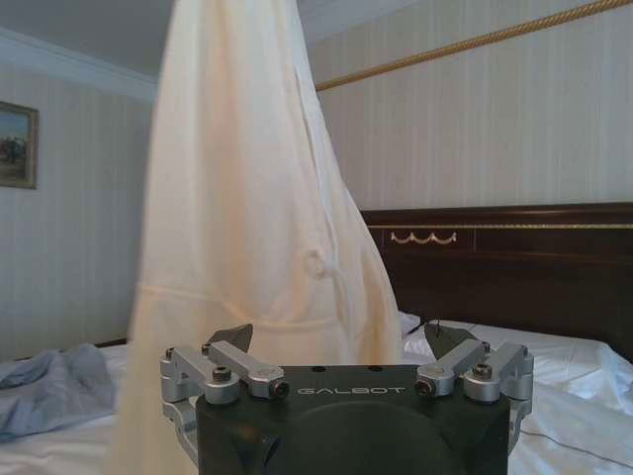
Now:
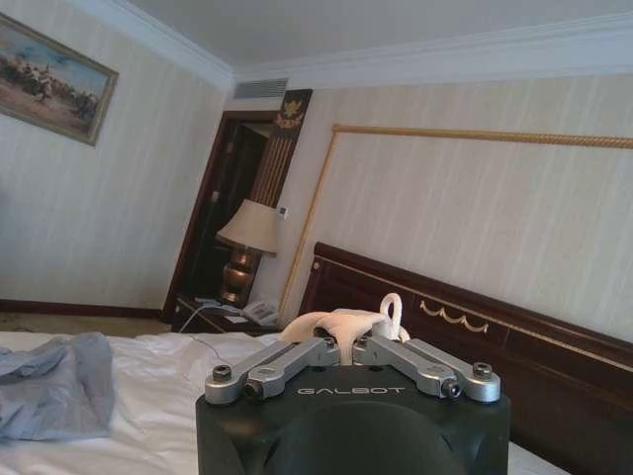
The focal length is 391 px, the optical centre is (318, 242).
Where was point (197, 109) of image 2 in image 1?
[129, 127]
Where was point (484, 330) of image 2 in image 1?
[453, 239]
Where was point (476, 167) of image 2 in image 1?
[404, 94]
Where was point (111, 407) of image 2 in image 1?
[113, 394]
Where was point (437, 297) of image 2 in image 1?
[404, 224]
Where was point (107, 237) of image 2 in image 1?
[77, 276]
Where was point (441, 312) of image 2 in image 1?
[411, 237]
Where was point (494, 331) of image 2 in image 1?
[461, 236]
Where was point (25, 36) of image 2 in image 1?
out of view
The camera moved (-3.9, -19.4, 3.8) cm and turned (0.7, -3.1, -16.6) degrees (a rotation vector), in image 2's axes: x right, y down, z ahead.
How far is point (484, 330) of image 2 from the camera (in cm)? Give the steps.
Same point in image 1: (453, 239)
Lens distortion: small
With the camera's turn undone = (453, 239) rotated by (-0.7, 3.1, 16.6) degrees = (471, 286)
Parallax in y = 286 - 330 = -44 px
Pixels from centre = 286 - 242 = 44 px
Depth = (focal length * move down - pixels from centre * move ahead) / parallax = (391 * (-19.4) - 44 * 3.8) / (-44) = (-7585.4 - 167.2) / (-44) = -7752.6 / (-44) = 176.2 cm
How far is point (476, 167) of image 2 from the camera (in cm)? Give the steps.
Same point in image 1: (404, 94)
Lens distortion: small
With the camera's turn undone = (404, 94) rotated by (-0.7, 3.1, 16.6) degrees = (465, 131)
Parallax in y = 131 - 167 = -36 px
Pixels from centre = 131 - 242 = -111 px
Depth = (focal length * move down - pixels from centre * move ahead) / parallax = (391 * (-19.4) - (-111) * 3.8) / (-36) = (-7585.4 - (-421.8)) / (-36) = -7163.6 / (-36) = 199.0 cm
